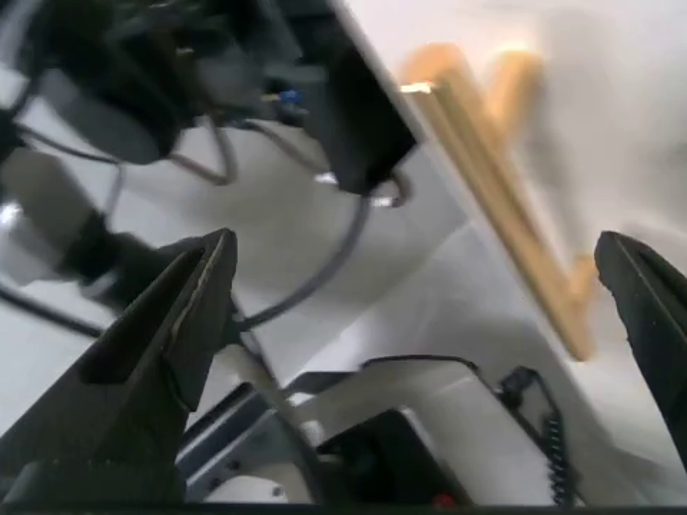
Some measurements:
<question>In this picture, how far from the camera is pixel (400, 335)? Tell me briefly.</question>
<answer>Roughly 868 mm from the viewpoint.</answer>
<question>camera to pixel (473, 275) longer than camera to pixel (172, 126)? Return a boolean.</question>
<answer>true</answer>
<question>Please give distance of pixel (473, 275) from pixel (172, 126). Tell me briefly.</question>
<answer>About 667 mm apart.</answer>
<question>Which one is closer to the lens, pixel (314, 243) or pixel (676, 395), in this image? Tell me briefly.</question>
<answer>Closer: pixel (676, 395)</answer>
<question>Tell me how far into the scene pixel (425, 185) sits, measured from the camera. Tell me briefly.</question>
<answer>It's 801 mm away.</answer>
